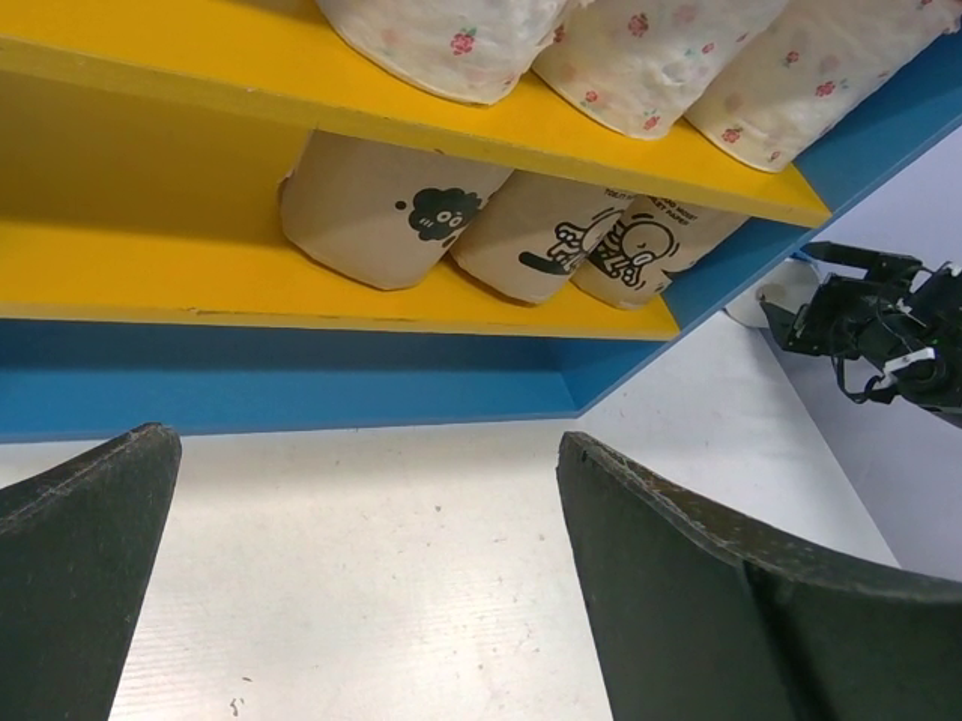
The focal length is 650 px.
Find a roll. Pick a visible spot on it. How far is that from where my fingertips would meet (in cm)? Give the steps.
Where the fingertips would meet: at (364, 442), depth ≈ 14.9 cm
Roll: at (384, 202), depth ≈ 33.5 cm
Ahead = object depth - fingertip depth = 33.5 - 14.9 = 18.6 cm
Right of the fingertips ≈ 0.4 cm
Down from the fingertips ≈ -10.3 cm
Total distance = sqrt(ahead^2 + right^2 + down^2) = sqrt(18.6^2 + 0.4^2 + (-10.3)^2) = 21.3 cm
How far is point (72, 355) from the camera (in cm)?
43.2
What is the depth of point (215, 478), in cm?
43.8
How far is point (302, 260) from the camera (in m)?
0.379
